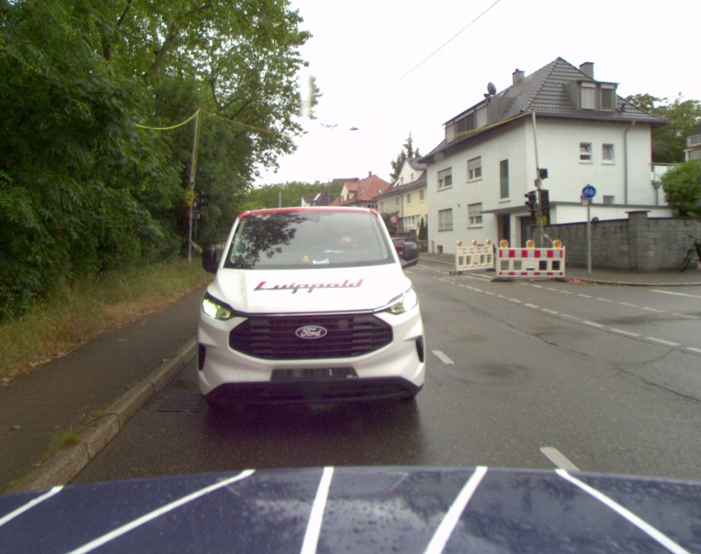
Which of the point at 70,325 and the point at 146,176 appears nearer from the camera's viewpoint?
the point at 70,325

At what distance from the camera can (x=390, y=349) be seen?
3.52 m

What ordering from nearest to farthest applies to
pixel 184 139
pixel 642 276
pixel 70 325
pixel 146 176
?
1. pixel 70 325
2. pixel 146 176
3. pixel 642 276
4. pixel 184 139

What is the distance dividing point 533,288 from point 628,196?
643 inches

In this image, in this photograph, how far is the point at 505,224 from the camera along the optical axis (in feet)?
87.3

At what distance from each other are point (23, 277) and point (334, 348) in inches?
277

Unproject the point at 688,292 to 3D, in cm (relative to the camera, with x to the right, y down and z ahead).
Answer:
(848, 35, 1190)

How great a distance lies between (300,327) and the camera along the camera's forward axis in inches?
135

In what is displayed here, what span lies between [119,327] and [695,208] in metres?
24.2

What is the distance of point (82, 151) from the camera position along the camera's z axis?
5766 millimetres

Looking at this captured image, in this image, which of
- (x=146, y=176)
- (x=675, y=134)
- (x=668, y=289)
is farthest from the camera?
(x=675, y=134)

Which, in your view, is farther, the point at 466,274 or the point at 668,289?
the point at 466,274

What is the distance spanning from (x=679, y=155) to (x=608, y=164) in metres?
60.9

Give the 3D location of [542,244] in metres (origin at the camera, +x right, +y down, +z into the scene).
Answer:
(7.06, -1.24, 17.02)

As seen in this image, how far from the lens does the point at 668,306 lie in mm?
10177

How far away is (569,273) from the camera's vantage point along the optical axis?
1646 centimetres

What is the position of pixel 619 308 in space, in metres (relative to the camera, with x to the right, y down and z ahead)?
(5.66, 0.65, 9.92)

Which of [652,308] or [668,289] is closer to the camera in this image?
[652,308]

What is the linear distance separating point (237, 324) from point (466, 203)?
1120 inches

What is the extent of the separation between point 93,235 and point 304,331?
8.88 meters

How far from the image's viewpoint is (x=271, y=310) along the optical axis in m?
3.53

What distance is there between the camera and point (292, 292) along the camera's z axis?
390 cm

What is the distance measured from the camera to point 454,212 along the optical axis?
31910 millimetres
